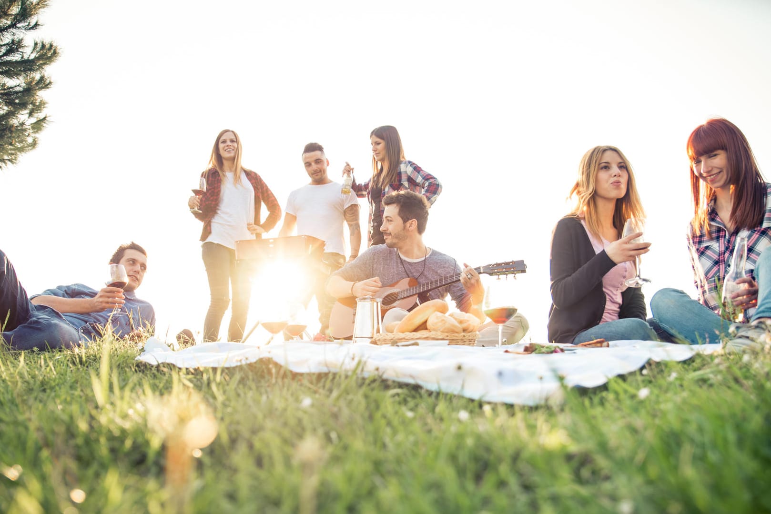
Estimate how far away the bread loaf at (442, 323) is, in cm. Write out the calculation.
Opposite edges: (426, 324), (462, 328)
Physical size ≈ 21.7 cm
Size in pixels = √((462 − 426)² + (328 − 324)²) = 36 px
Focal length ≈ 530 px
Distance from the camera = focal length × physical size / size in pixels = 530 × 21.7 / 36 = 319.5 cm
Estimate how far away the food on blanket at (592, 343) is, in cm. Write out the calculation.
Opposite edges: (576, 344), (609, 343)
Physical size ≈ 16.5 cm
Size in pixels = √((609 − 576)² + (344 − 343)²) = 33 px
Distance from the camera = focal length × physical size / size in pixels = 530 × 16.5 / 33 = 265.0 cm
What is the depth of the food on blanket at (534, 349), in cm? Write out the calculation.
Opposite edges: (504, 350), (563, 349)
Physical size ≈ 27.8 cm
Size in pixels = √((563 − 504)² + (350 − 349)²) = 59 px
Distance from the camera = focal length × physical size / size in pixels = 530 × 27.8 / 59 = 249.7 cm
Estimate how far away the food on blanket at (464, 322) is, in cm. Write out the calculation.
Opposite edges: (456, 310), (476, 331)
Physical size ≈ 17.8 cm
Size in pixels = √((476 − 456)² + (331 − 310)²) = 29 px
Distance from the camera = focal length × physical size / size in pixels = 530 × 17.8 / 29 = 325.3 cm
